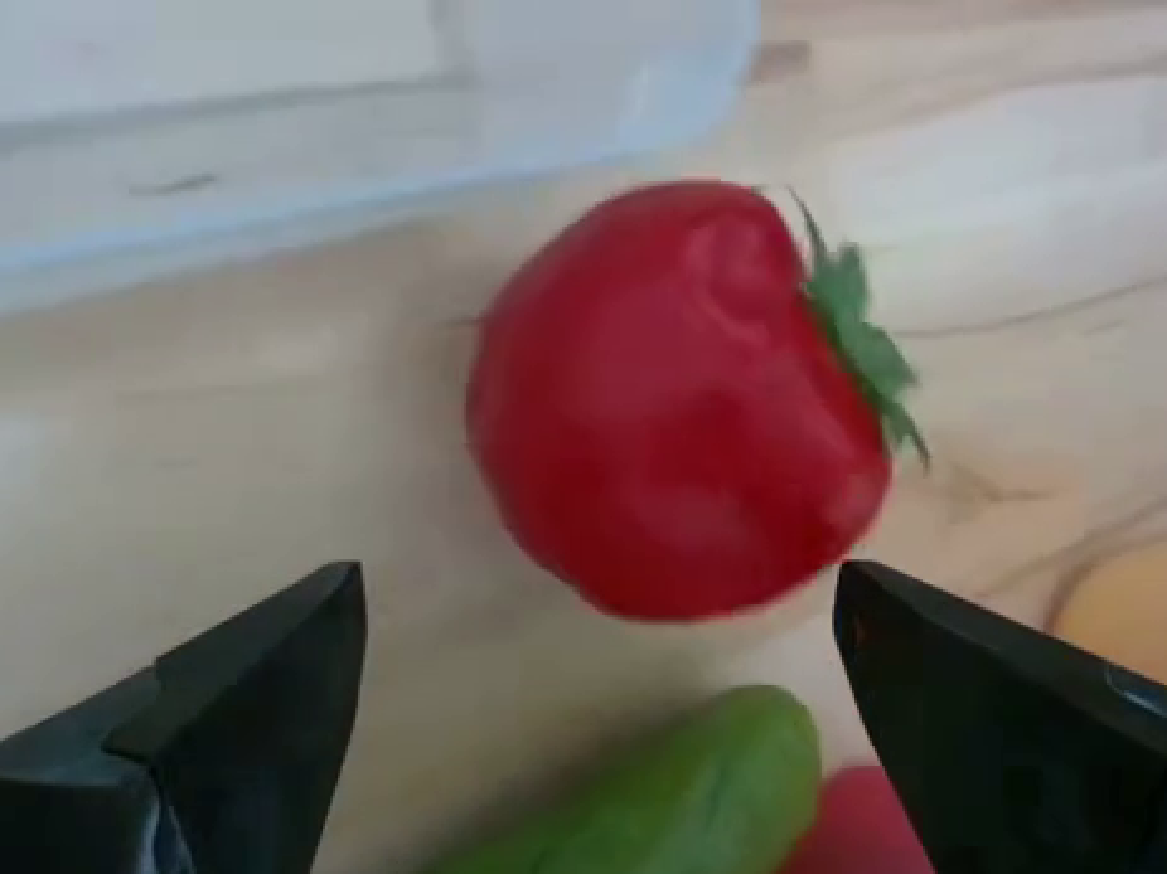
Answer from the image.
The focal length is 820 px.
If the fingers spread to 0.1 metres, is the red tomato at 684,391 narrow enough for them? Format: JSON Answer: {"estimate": true}
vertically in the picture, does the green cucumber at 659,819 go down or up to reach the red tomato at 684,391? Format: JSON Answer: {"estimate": "up"}
